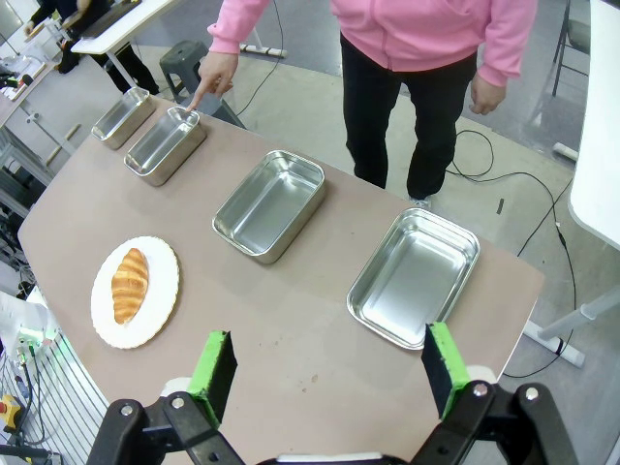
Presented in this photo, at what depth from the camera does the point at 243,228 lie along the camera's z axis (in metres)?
0.615

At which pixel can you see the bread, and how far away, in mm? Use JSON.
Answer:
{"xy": [129, 284], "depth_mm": 574}

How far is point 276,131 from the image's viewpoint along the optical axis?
6.478ft

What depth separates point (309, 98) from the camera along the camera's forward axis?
6.663ft

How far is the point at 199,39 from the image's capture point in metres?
2.763

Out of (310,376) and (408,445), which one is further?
(310,376)

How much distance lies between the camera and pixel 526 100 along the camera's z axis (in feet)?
5.462

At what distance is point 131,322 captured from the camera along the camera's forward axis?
571 mm

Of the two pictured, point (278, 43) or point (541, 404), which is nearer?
point (541, 404)

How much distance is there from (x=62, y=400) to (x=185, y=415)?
0.861 m

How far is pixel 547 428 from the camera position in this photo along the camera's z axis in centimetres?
6.8

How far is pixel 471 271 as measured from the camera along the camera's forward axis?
48.6 centimetres

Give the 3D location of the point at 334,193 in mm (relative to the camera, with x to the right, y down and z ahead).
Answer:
(42, -80, 602)

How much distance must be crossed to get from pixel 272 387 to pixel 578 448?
1336 millimetres

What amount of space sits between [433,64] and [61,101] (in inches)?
145.42

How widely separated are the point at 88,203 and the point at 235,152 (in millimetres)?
423

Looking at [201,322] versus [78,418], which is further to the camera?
[78,418]

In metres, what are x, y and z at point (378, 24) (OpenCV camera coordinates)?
(0.145, -0.461, 0.644)

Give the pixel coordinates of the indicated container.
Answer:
(165, 145)
